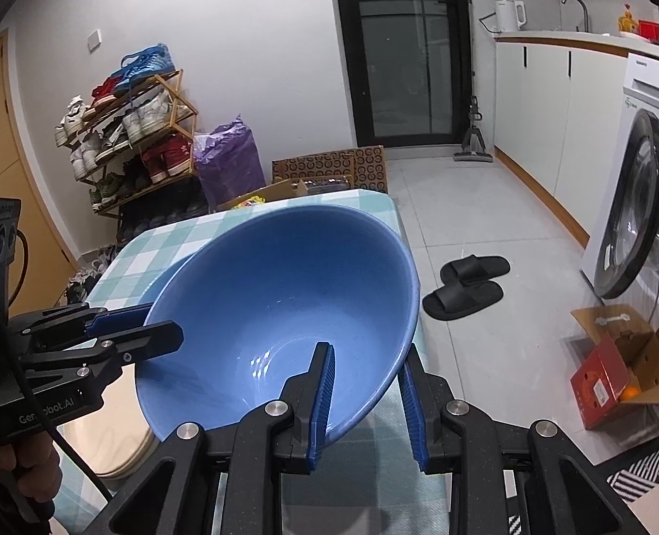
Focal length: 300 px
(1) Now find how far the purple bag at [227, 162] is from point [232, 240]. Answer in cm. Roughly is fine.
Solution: 91 cm
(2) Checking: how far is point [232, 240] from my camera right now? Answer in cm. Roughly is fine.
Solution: 21 cm
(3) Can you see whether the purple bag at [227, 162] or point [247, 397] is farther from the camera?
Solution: the purple bag at [227, 162]
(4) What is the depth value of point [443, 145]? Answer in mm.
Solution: 1768 mm
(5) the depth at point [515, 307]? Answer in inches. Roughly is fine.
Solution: 32 in
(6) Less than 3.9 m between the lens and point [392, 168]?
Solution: yes
